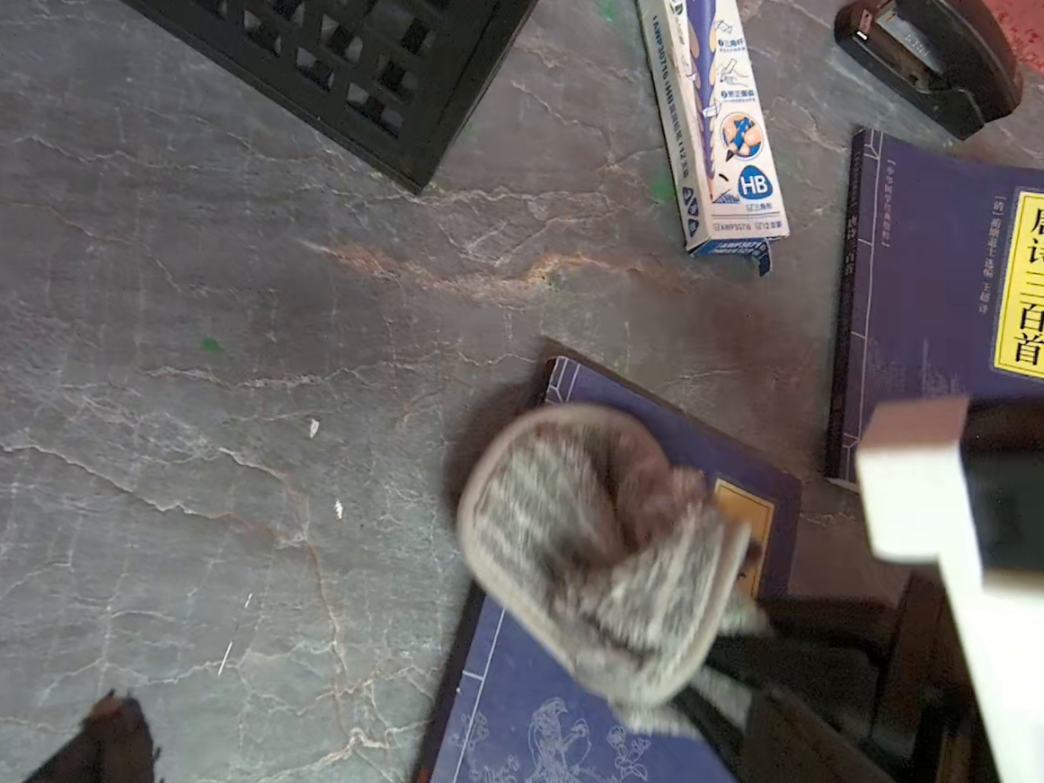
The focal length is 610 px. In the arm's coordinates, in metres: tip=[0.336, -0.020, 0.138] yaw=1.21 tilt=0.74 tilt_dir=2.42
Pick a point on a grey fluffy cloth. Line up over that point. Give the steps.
Grey fluffy cloth: pixel (597, 537)
Where the gripper would land: (339, 614)
Gap right in the image: about 0.085 m
Gap up in the image: about 0.024 m
Image right, in the arm's axes = (cos(yaw), sin(yaw)) = (cos(1.21), sin(1.21)) = (0.353, 0.936)
Image up, in the arm's axes = (-sin(yaw), cos(yaw)) = (-0.936, 0.353)
Move = gap right * image right + gap up * image up = 0.085 * (0.353, 0.936) + 0.024 * (-0.936, 0.353) = (0.008, 0.088) m
New position = tip + move = (0.336, -0.020) + (0.008, 0.088) = (0.344, 0.068) m
Length of the move = sqrt(0.008^2 + 0.088^2) = 0.088 m
Lined up to begin with (within 0.02 m)? 0.088 >= 0.02, so no
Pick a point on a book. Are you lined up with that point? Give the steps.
Book: pixel (974, 271)
Where the gripper would land: (339, 614)
Gap right in the image: about 0.326 m
Gap up in the image: about 0.151 m
Image right, in the arm's axes = (cos(yaw), sin(yaw)) = (cos(1.21), sin(1.21)) = (0.353, 0.936)
Image up, in the arm's axes = (-sin(yaw), cos(yaw)) = (-0.936, 0.353)
Move = gap right * image right + gap up * image up = 0.326 * (0.353, 0.936) + 0.151 * (-0.936, 0.353) = (-0.026, 0.358) m
New position = tip + move = (0.336, -0.020) + (-0.026, 0.358) = (0.310, 0.338) m
Length of the move = sqrt((-0.026)^2 + 0.358^2) = 0.359 m
Lined up (within 0.02 m)? 0.359 >= 0.02, so no
